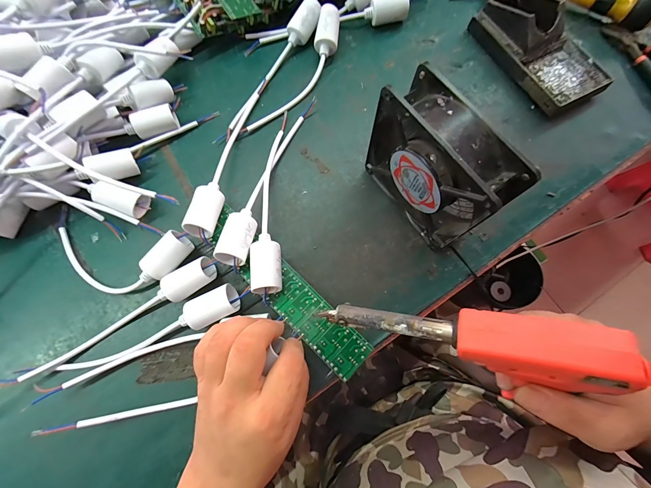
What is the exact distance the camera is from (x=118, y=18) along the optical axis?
337 millimetres

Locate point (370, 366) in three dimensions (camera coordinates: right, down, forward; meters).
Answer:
(0.058, 0.160, 0.379)

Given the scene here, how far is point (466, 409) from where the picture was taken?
326 mm

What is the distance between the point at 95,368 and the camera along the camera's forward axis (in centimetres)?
27.2

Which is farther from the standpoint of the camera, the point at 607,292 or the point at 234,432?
the point at 607,292

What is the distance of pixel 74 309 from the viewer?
11.27 inches

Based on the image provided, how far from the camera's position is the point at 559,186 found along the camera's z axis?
12.40 inches

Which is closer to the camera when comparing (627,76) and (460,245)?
(460,245)

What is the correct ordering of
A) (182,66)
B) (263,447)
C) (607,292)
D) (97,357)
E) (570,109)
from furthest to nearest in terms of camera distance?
(607,292)
(182,66)
(570,109)
(97,357)
(263,447)

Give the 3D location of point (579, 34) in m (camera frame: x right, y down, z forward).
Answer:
(0.329, -0.272, 0.377)

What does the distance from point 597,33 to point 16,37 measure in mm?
650

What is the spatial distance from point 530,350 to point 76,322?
0.374m

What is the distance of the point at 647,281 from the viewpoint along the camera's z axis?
42.45 inches

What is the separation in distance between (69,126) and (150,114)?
73 millimetres

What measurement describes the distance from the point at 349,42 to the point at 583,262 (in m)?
1.328

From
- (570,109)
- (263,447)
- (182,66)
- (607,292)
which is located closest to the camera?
(263,447)

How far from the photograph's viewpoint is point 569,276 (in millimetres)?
1223

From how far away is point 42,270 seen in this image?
11.78 inches

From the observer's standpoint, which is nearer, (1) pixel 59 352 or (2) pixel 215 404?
(2) pixel 215 404

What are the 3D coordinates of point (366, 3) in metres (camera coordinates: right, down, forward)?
(0.052, -0.305, 0.370)

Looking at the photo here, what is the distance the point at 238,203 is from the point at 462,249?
0.240 m

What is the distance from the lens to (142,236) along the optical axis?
304 millimetres

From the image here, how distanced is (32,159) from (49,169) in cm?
1.3
